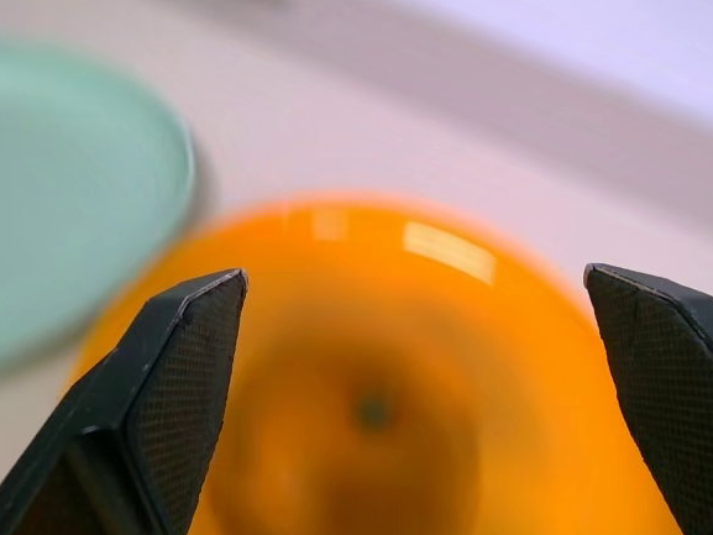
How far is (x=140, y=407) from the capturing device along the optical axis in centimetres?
6.1

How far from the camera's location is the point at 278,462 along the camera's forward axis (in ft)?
0.476

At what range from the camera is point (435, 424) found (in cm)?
17.2

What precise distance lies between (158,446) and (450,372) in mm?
138

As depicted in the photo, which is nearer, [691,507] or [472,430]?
[691,507]

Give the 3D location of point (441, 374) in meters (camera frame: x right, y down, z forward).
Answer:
(0.032, 0.041, 0.186)

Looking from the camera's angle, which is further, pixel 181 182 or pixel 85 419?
pixel 181 182

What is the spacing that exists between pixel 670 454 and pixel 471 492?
95 mm

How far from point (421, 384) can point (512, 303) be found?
0.193 feet

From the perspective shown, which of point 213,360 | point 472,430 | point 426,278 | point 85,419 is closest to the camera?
point 85,419

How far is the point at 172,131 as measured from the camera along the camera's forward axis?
0.228m

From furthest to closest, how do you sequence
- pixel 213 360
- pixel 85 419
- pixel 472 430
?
pixel 472 430 > pixel 213 360 > pixel 85 419

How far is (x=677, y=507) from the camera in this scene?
7.3 centimetres

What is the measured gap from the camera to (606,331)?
9.4 centimetres

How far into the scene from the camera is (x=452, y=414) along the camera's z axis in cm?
17.6

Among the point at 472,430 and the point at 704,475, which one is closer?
the point at 704,475

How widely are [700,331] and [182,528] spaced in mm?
79

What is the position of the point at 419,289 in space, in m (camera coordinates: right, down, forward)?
(0.027, 0.009, 0.209)

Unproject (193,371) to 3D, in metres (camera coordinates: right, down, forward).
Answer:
(-0.025, 0.016, 0.076)

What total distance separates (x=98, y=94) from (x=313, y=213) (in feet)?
0.433

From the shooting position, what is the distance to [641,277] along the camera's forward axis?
0.281ft

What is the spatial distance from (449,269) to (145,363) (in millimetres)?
167

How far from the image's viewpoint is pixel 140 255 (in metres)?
0.183
